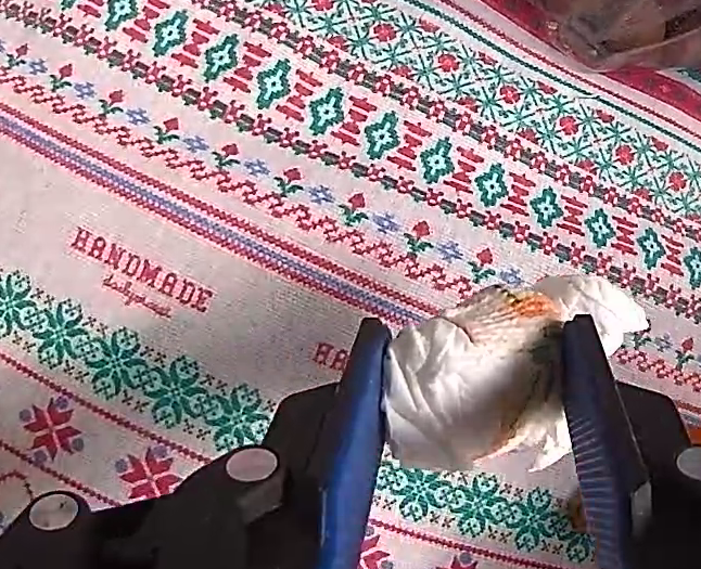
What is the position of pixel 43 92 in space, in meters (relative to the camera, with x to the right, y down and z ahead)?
(-0.087, -0.048, 0.165)

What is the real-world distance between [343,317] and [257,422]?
34mm

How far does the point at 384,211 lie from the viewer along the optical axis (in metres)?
0.17

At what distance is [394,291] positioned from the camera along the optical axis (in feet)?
0.56

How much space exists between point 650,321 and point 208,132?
5.38 inches

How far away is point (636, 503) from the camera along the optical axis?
0.06 meters

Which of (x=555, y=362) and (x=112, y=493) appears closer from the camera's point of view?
(x=555, y=362)

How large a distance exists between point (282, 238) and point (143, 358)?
4.6 centimetres

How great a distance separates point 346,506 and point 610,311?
66 millimetres

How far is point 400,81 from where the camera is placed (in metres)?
0.18

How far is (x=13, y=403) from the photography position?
0.484 feet

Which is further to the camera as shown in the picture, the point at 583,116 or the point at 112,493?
the point at 583,116

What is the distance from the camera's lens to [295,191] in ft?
0.56

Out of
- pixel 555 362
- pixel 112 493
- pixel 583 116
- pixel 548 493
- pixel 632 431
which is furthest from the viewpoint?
pixel 583 116

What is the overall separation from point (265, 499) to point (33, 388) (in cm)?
9.9

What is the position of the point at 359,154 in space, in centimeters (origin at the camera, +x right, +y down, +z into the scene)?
(0.2, -3.5, 17.7)

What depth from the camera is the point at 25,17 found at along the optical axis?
0.17 m

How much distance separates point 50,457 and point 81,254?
0.05 metres

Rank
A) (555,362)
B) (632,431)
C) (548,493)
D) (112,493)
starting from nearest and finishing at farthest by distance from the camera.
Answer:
(632,431)
(555,362)
(112,493)
(548,493)

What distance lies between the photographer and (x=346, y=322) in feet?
0.55

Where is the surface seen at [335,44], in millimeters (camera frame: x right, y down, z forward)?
(-6, -69, 183)

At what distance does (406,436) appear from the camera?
102 mm

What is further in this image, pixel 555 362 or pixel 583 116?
pixel 583 116
